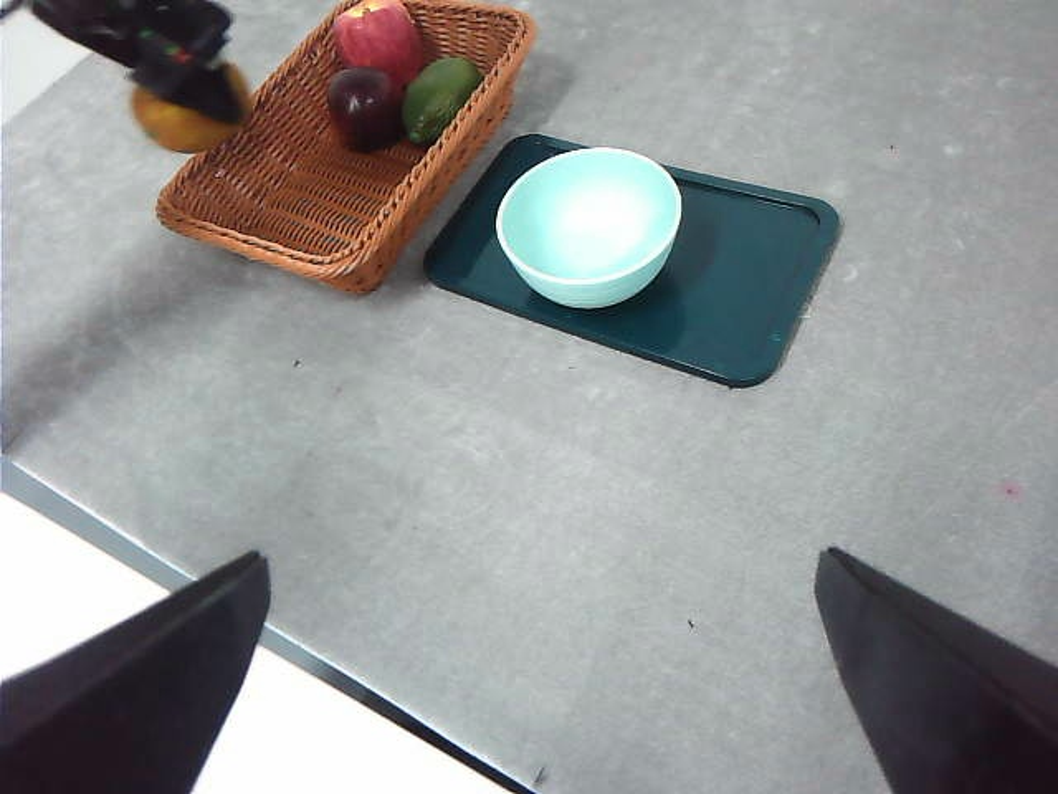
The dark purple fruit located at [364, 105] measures 2.2 inches across.
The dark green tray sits 19.7 inches from the camera.
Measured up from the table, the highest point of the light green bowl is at 2.2 inches.
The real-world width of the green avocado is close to 1.7 inches.
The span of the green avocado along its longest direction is 2.9 inches.
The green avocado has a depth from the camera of 22.6 inches.
